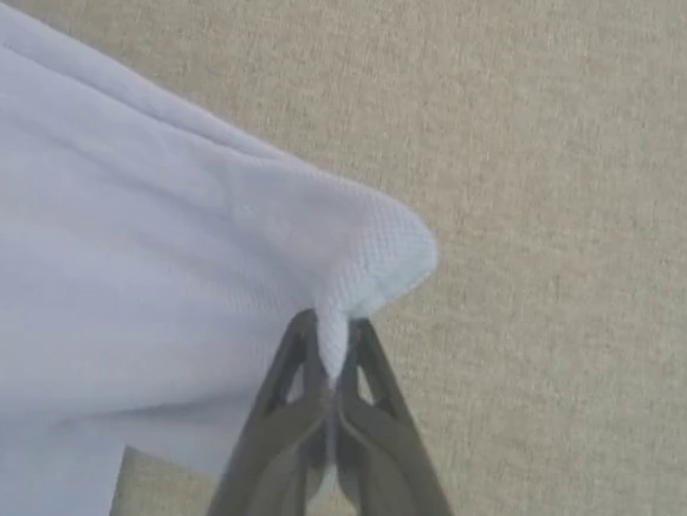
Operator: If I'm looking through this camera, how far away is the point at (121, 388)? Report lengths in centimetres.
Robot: 17.2cm.
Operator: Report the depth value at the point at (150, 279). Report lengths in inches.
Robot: Looks like 6.9in.
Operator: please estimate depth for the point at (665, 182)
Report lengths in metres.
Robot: Looks like 0.226m.
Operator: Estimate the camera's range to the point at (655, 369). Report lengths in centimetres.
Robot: It's about 21.1cm away.
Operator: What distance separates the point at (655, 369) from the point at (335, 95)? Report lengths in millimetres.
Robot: Approximately 151mm.
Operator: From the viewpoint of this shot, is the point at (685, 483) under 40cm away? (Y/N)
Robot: Y
